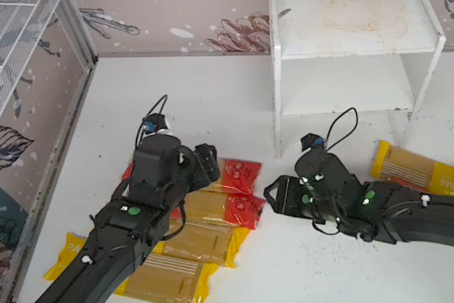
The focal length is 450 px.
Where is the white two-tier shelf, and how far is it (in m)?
(339, 50), 0.778 m
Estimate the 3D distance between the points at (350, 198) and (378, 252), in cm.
28.1
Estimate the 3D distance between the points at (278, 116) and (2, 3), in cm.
57.2
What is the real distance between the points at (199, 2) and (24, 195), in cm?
59.2
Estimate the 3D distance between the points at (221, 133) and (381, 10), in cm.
47.6
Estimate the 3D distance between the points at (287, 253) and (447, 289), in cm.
31.0
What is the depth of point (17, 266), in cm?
91.8
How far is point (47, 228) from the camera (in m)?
0.93
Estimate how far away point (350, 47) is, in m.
0.78
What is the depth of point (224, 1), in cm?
112.9
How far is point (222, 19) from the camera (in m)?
1.20
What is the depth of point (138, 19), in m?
1.20
